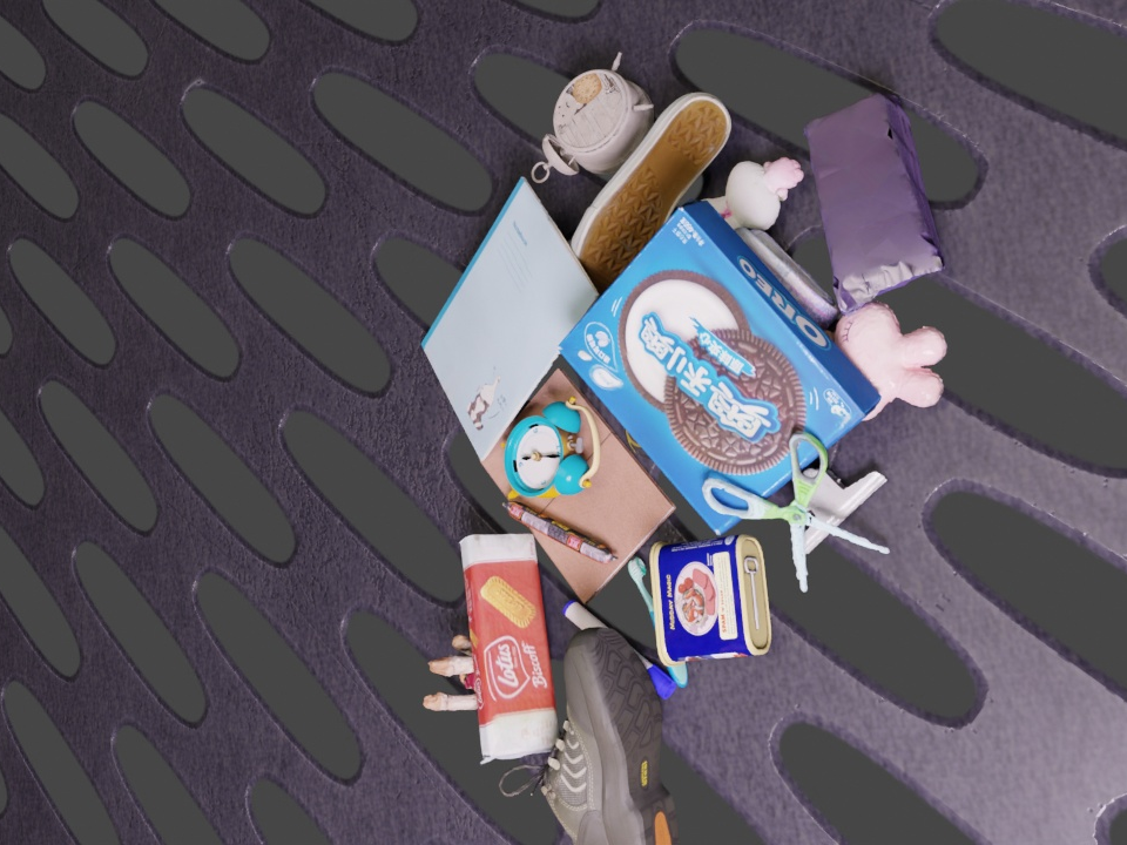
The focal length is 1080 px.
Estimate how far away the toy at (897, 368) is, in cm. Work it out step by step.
Edge pixels: (871, 302), (871, 419)
Physical size ~ 10.3 cm
Size in pixels = 419 - 302 = 117 px
Depth = focal length * physical size / size in pixels = 1080 * 10.3 / 117 = 95.1 cm
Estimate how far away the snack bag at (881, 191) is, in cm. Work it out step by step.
Edge pixels: (853, 103), (891, 290)
Physical size ~ 16.9 cm
Size in pixels = sqrt((891 - 853)**2 + (290 - 103)**2) = 191 px
Depth = focal length * physical size / size in pixels = 1080 * 16.9 / 191 = 95.6 cm
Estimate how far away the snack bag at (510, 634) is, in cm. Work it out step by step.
Edge pixels: (494, 535), (523, 757)
Physical size ~ 22.7 cm
Size in pixels = sqrt((523 - 494)**2 + (757 - 535)**2) = 224 px
Depth = focal length * physical size / size in pixels = 1080 * 22.7 / 224 = 109.4 cm
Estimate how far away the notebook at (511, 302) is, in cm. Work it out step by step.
Edge pixels: (525, 180), (482, 458)
Physical size ~ 30.2 cm
Size in pixels = sqrt((525 - 482)**2 + (458 - 180)**2) = 281 px
Depth = focal length * physical size / size in pixels = 1080 * 30.2 / 281 = 116.1 cm
